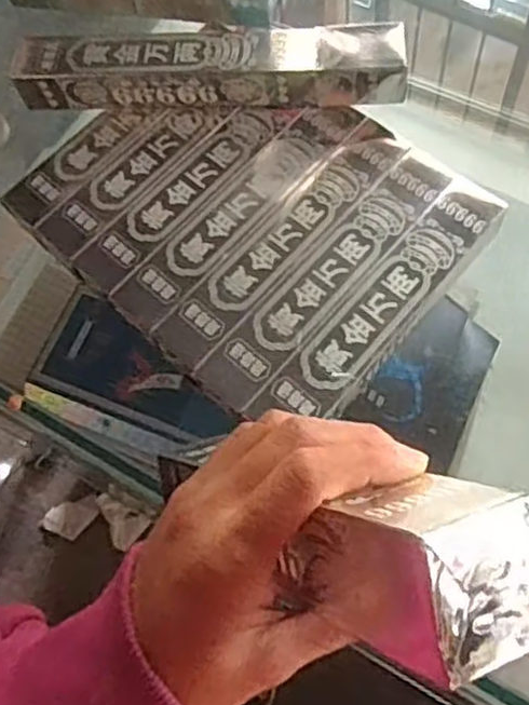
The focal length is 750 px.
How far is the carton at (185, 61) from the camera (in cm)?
56.7
